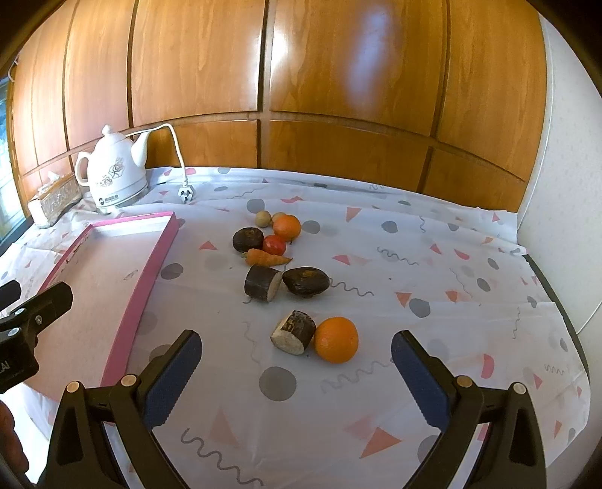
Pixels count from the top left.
camera range to pixel x=394, y=233: 370 mm.
camera range to pixel x=373, y=105: 386 mm.
camera range to pixel x=433, y=98: 345 mm.
camera range to pixel x=248, y=458: 118 mm.
